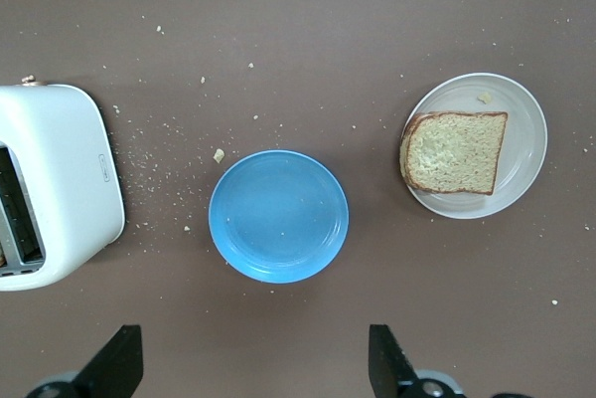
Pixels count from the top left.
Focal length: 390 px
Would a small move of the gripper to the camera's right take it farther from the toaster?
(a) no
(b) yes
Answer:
b
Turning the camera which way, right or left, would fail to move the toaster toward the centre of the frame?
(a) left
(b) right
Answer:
b
